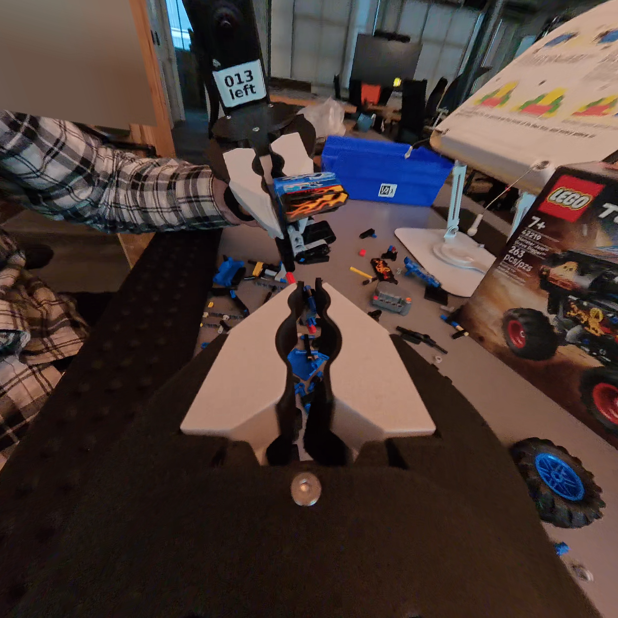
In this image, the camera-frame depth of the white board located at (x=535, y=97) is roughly 35 cm.
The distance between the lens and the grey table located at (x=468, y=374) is 28 cm.
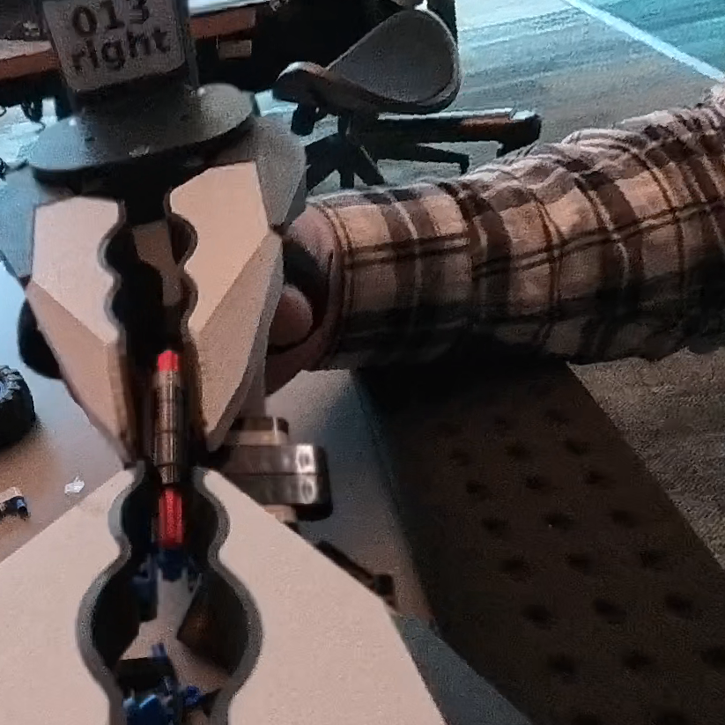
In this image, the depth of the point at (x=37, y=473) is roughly 35 cm.
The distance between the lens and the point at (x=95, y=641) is 8 cm.
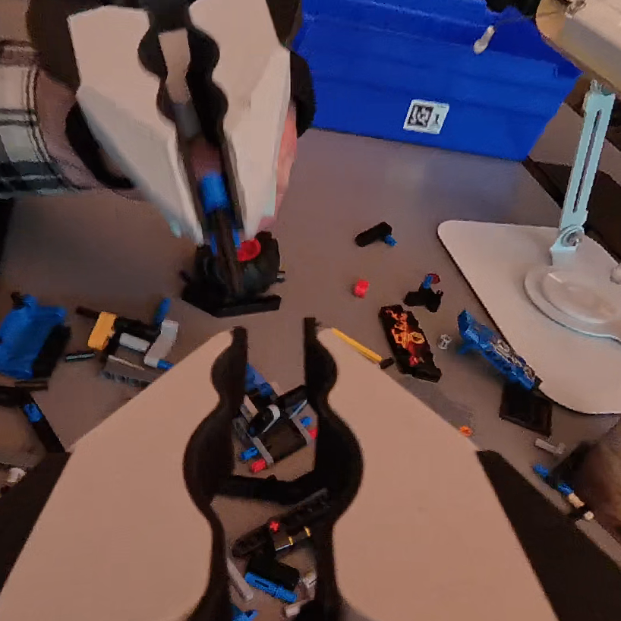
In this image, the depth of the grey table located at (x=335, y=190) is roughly 56 cm.
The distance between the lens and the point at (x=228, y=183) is 16 cm.
